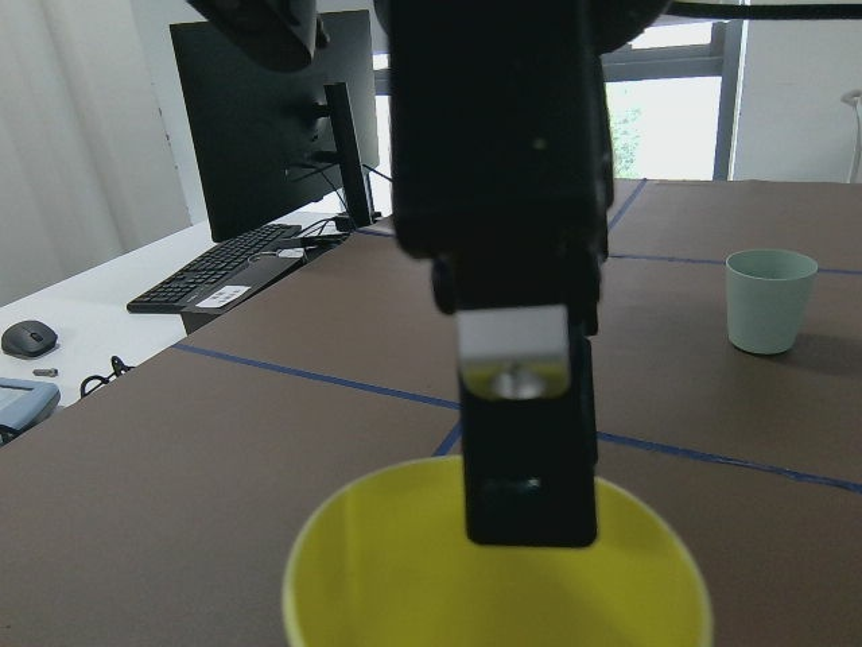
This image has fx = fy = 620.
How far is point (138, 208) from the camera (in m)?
2.268
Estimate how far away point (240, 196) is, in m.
0.992
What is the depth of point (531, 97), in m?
0.091
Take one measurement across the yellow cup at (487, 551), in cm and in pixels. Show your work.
Actual span ≈ 8.5 cm
Edge pixels: (291, 551), (687, 551)
Apparent span = 687 − 291 = 396 px
